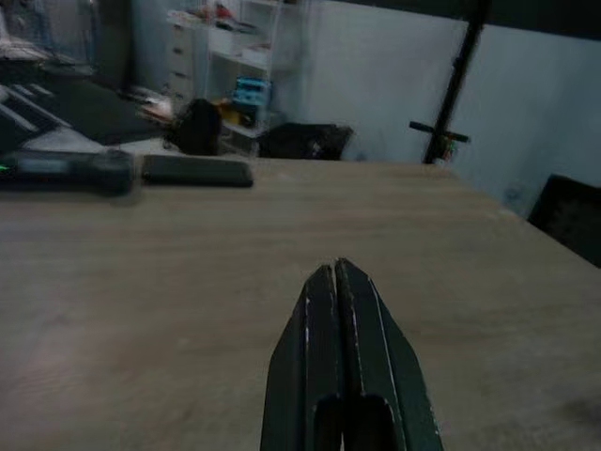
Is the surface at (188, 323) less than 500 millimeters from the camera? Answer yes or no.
yes

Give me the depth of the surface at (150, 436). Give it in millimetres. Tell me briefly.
Approximately 214 millimeters.

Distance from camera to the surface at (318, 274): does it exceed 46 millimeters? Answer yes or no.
yes

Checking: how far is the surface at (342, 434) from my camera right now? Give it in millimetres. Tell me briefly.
Estimated at 69 millimeters.

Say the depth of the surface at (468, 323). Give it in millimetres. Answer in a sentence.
The surface at (468, 323) sits about 338 millimeters away.

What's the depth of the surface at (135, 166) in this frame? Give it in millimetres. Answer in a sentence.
It's about 502 millimeters away.

